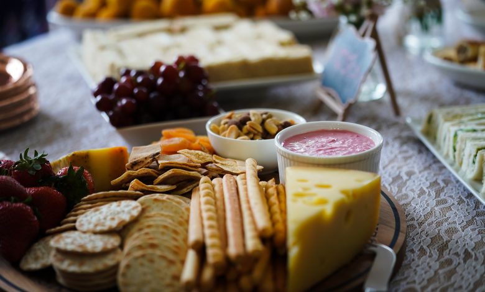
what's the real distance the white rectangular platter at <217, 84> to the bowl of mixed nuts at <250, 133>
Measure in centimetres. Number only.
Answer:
22.1
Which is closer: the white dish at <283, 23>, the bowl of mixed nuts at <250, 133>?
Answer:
bowl of mixed nuts
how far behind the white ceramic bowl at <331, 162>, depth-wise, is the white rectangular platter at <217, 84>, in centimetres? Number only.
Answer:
31.2
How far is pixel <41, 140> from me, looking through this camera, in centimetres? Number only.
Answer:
86.8
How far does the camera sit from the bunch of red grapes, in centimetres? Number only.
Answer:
80.9
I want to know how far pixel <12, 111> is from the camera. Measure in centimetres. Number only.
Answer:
88.8
